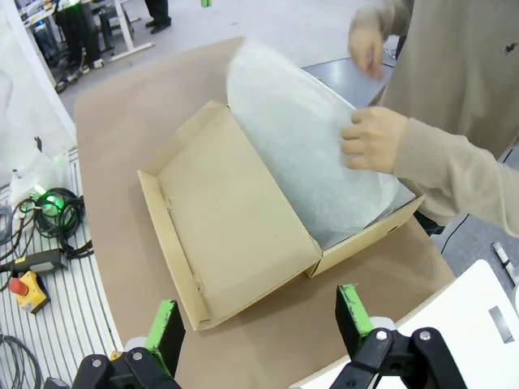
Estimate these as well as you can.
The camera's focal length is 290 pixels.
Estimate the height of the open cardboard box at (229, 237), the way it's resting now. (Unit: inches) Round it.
5 in.

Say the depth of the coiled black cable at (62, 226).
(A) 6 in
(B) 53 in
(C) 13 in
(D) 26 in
D

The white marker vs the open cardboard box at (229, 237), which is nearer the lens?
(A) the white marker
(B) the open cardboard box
B

